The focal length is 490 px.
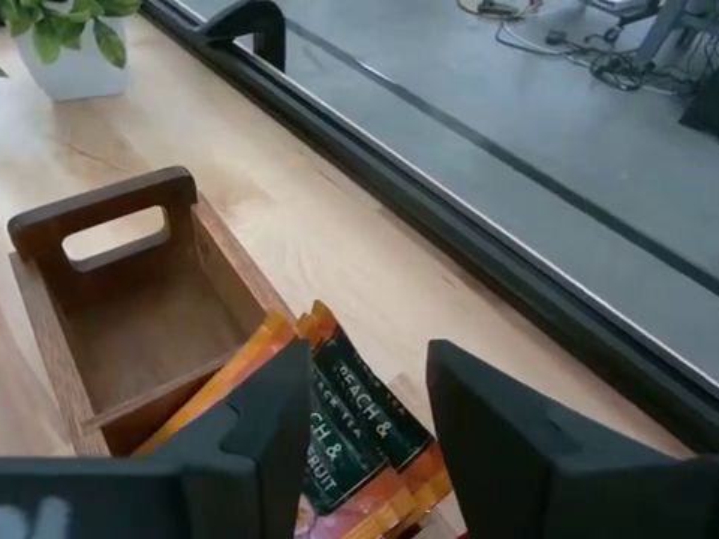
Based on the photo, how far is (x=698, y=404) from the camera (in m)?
0.212

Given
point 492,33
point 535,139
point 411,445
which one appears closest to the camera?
point 411,445

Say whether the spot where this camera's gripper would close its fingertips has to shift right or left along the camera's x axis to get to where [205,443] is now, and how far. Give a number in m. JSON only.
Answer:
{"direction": "left", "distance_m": 0.022}

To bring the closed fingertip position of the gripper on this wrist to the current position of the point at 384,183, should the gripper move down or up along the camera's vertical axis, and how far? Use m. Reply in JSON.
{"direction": "up", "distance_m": 0.070}

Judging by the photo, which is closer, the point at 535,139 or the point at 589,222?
the point at 589,222

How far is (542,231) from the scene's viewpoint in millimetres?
1618

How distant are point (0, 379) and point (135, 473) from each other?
206 mm

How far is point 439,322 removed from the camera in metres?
0.243

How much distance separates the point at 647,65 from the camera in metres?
2.472

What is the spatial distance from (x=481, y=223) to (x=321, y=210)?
0.297ft

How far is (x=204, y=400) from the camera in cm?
14.7

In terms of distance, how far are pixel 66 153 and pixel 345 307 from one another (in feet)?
0.666

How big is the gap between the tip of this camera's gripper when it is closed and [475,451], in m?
0.035

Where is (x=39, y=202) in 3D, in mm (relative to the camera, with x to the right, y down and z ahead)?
(-179, -37, 258)

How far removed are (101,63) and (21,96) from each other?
0.230ft

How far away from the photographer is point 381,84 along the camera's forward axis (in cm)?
215.8

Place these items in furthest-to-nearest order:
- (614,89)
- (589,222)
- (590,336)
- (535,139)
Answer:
(614,89) → (535,139) → (589,222) → (590,336)

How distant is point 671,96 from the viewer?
2.371 m

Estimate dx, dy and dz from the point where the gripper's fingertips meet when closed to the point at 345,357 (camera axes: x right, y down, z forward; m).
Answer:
(-0.007, 0.007, 0.035)

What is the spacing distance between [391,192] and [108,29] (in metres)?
0.188

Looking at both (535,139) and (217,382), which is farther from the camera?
(535,139)

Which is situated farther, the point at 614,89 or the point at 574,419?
the point at 614,89

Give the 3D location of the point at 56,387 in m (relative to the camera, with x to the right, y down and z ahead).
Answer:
(-0.094, 0.036, 0.143)

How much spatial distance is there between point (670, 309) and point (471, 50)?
1625 millimetres

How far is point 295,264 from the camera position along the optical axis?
255mm

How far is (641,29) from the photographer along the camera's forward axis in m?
2.672

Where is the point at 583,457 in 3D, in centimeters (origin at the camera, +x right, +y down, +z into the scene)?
(2.7, 2.3, 6.0)
